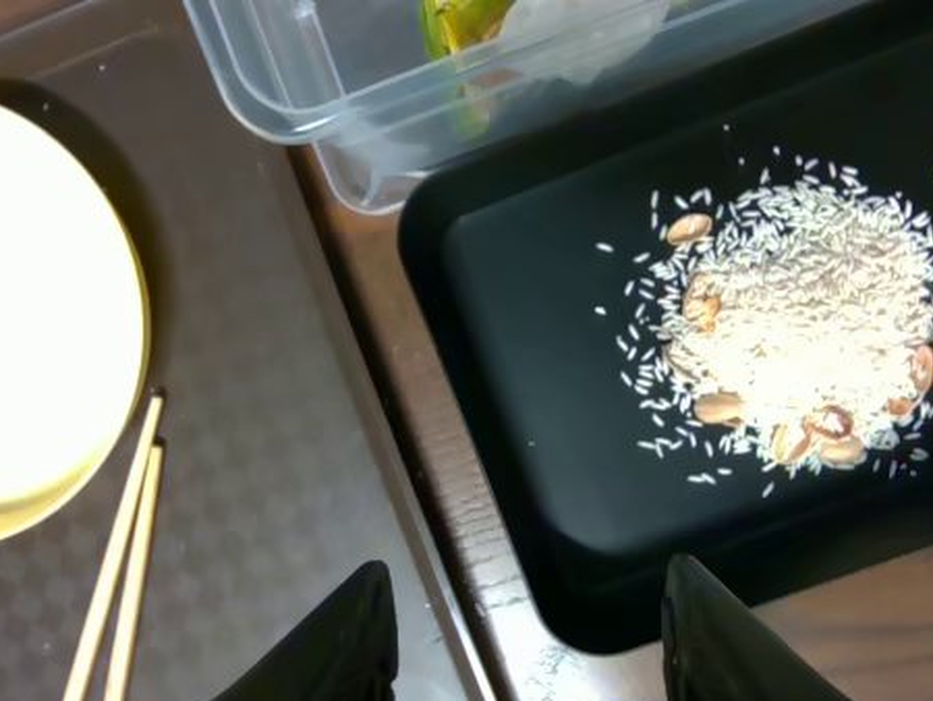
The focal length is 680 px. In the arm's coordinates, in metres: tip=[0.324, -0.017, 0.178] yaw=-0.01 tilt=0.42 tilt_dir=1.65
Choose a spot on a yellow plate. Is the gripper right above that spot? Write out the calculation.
Yellow plate: pixel (5, 303)
Spot straight below the gripper: (536, 447)
Offset right in the image: about -0.228 m
Offset up in the image: about 0.059 m
Image right, in the arm's axes = (cos(yaw), sin(yaw)) = (cos(-0.01), sin(-0.01)) = (1.000, -0.010)
Image up, in the arm's axes = (-sin(yaw), cos(yaw)) = (0.010, 1.000)
Move = offset right * image right + offset up * image up = -0.228 * (1.000, -0.010) + 0.059 * (0.010, 1.000) = (-0.227, 0.061) m
Target = tip + move = (0.324, -0.017) + (-0.227, 0.061) = (0.097, 0.044) m
Length of the move = sqrt((-0.227)^2 + 0.061^2) = 0.235 m
Lined up (within 0.02 m)? 0.235 >= 0.02, so no
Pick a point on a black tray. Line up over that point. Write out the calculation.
Black tray: pixel (902, 90)
Spot straight below the gripper: (536, 447)
Offset right in the image: about 0.146 m
Offset up in the image: about 0.146 m
Image right, in the arm's axes = (cos(yaw), sin(yaw)) = (cos(-0.01), sin(-0.01)) = (1.000, -0.010)
Image up, in the arm's axes = (-sin(yaw), cos(yaw)) = (0.010, 1.000)
Move = offset right * image right + offset up * image up = 0.146 * (1.000, -0.010) + 0.146 * (0.010, 1.000) = (0.147, 0.145) m
Target = tip + move = (0.324, -0.017) + (0.147, 0.145) = (0.471, 0.128) m
Length of the move = sqrt(0.147^2 + 0.145^2) = 0.206 m
Lined up before the move (within 0.02 m)? 0.206 >= 0.02, so no
